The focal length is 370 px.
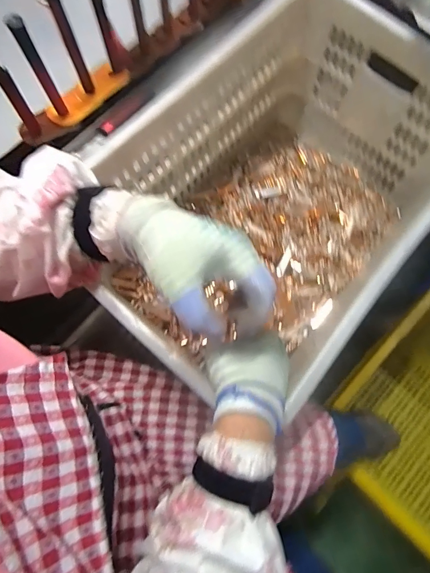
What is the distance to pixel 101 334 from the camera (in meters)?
0.668

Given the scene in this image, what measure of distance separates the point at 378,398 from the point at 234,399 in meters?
1.145

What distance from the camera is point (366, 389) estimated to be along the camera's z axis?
1.259 m

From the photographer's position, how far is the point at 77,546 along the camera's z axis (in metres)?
0.254

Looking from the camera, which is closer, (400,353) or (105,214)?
(105,214)

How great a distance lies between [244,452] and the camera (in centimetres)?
29.1

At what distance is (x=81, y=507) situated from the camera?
0.877ft

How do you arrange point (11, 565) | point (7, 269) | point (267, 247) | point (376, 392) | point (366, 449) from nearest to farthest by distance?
point (11, 565) → point (7, 269) → point (267, 247) → point (366, 449) → point (376, 392)

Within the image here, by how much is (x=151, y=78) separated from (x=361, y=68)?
0.327 m

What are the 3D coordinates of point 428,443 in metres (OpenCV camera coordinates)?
(0.724, 0.533, 1.207)

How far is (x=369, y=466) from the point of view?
124.0 centimetres

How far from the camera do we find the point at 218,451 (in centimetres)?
29.6

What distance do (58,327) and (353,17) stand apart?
666 mm

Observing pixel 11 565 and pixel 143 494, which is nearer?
pixel 11 565

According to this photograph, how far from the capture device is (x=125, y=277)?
0.629 metres

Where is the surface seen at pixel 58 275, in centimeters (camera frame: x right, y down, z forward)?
(-14.0, -1.0, 34.5)

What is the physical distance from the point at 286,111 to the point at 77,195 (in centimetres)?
56.2

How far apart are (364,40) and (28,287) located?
0.562m

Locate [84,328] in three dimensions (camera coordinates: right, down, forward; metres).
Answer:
(-0.226, 0.074, 0.665)

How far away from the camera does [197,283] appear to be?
0.977 feet

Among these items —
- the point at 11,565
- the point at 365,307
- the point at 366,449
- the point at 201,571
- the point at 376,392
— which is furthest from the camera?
the point at 376,392

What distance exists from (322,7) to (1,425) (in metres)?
0.625

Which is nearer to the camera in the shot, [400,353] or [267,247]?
[267,247]
